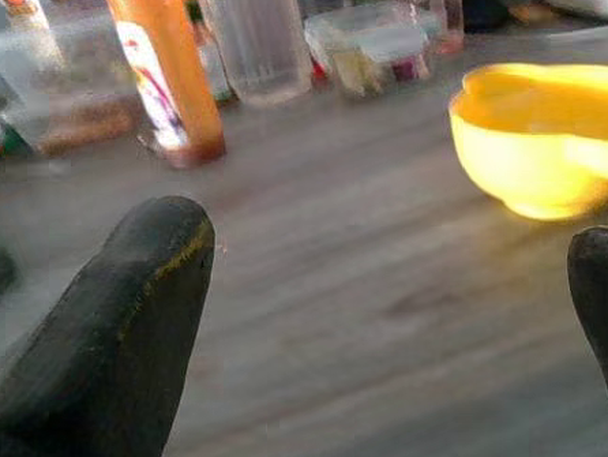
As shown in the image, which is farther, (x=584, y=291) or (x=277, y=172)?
(x=277, y=172)

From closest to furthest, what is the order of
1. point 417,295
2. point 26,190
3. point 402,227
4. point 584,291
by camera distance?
point 584,291, point 417,295, point 402,227, point 26,190

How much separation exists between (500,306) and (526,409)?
5.5 centimetres

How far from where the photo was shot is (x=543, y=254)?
25.5 cm

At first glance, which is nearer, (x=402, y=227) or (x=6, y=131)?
(x=402, y=227)

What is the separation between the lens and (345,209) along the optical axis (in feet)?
1.099

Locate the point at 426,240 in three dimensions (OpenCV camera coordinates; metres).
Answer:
(0.064, 0.007, 0.289)

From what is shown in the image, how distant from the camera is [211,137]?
442 mm

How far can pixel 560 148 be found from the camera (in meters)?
0.236

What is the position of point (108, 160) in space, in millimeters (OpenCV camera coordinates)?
(-171, -60, 505)

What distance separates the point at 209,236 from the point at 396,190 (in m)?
0.258

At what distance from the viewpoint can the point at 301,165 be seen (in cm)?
40.7

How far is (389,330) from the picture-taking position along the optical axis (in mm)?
238

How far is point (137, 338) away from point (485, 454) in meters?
0.146

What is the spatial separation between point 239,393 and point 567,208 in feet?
0.579

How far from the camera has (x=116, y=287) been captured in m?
0.072

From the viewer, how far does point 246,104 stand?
56.2 centimetres

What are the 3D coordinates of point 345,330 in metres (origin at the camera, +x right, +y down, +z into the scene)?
(0.018, 0.045, 0.244)

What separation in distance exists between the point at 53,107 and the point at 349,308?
1.385 feet

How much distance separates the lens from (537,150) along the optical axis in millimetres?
244

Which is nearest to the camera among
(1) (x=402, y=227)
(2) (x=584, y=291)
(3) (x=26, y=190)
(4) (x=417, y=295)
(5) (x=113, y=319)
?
(5) (x=113, y=319)

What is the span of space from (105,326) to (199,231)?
0.093 ft
